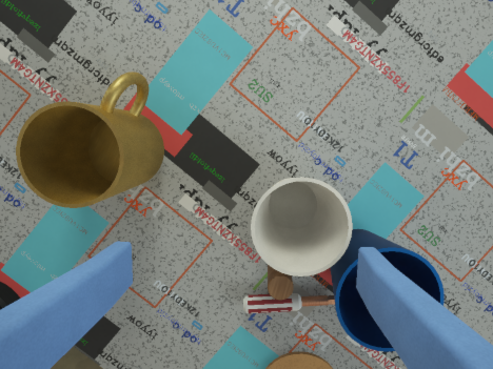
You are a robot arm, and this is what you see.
> Is the mug at <87, 148> on the left or right of the gripper as seen in the photo?
a) left b) right
a) left
> What lateral and vertical jog brings the TCP onto the line toward the cylinder at <279, 284>?
a) right by 20 millimetres / up by 69 millimetres b) right by 20 millimetres / down by 69 millimetres
b) right by 20 millimetres / down by 69 millimetres
> Would the hand remain short of the cup at <301, 226> following a 400 millimetres forward move along its axis?
a) Yes b) No
b) No
> From the fingertips, how would one move along the gripper's axes to arrive at the cup at <350, 298>?
a) left by 89 millimetres / up by 103 millimetres / forward by 151 millimetres b) right by 89 millimetres / up by 103 millimetres / forward by 151 millimetres c) right by 89 millimetres / down by 103 millimetres / forward by 151 millimetres d) left by 89 millimetres / down by 103 millimetres / forward by 151 millimetres
c) right by 89 millimetres / down by 103 millimetres / forward by 151 millimetres
